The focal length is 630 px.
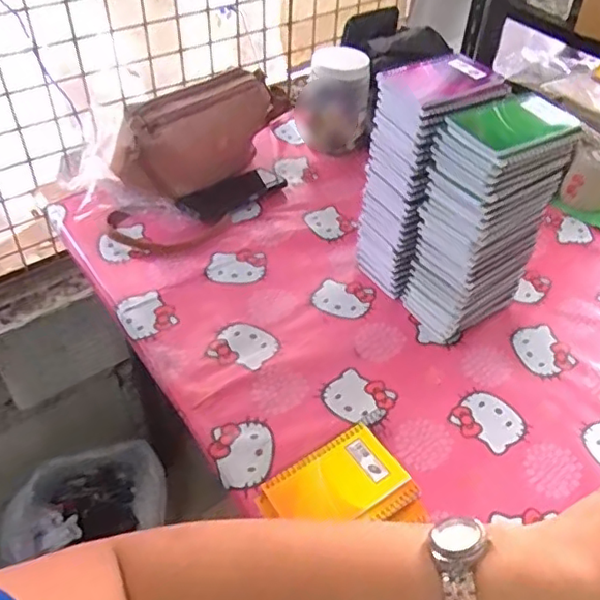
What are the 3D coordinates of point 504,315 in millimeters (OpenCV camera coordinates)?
(282, 21, 844)

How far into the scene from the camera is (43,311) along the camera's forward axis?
1105 millimetres

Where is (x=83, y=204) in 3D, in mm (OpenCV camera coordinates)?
(-317, -141, 943)

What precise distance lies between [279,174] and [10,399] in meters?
0.626

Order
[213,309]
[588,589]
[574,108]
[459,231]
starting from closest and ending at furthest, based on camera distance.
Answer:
1. [588,589]
2. [459,231]
3. [213,309]
4. [574,108]

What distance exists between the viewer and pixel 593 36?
1060 millimetres

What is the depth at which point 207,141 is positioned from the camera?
0.966 m

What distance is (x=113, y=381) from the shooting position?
50.38 inches

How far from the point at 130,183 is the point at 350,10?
55.8cm

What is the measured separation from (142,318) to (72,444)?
569 mm

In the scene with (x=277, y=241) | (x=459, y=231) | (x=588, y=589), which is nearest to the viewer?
(x=588, y=589)

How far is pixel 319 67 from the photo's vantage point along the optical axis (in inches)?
40.94

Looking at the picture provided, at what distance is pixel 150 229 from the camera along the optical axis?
0.954 metres

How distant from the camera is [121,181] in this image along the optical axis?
3.131ft

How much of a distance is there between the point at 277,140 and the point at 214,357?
540 millimetres

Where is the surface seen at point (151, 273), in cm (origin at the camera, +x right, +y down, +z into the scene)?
(-20.6, -3.7, 89.2)

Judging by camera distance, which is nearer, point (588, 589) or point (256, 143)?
point (588, 589)

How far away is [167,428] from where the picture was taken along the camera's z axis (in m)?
1.383

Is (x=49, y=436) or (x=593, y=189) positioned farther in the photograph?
(x=49, y=436)

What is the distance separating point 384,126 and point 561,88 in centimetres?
73.3

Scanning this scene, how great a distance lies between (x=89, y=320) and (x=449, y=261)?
0.719m

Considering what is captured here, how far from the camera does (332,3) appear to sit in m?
1.154
